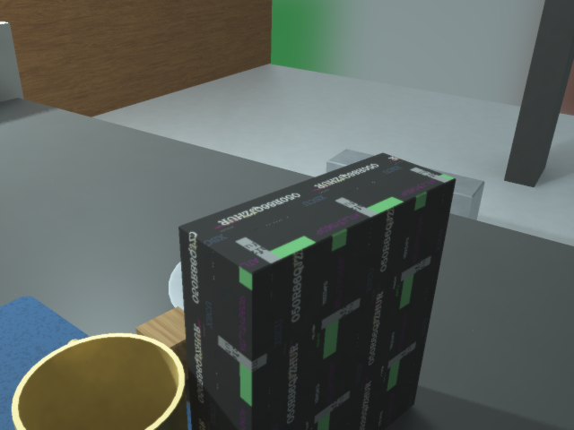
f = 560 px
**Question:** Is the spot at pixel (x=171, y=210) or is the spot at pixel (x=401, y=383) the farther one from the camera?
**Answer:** spot at pixel (x=171, y=210)

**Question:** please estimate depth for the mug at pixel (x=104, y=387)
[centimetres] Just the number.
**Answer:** 36.3

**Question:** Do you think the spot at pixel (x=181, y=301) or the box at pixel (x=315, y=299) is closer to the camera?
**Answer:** box at pixel (x=315, y=299)

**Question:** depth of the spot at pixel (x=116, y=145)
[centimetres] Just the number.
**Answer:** 92.9

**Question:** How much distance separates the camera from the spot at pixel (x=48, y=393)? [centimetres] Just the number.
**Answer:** 33.4

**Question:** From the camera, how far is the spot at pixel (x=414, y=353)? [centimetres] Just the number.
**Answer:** 40.5

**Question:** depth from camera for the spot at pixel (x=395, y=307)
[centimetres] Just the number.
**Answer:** 35.8

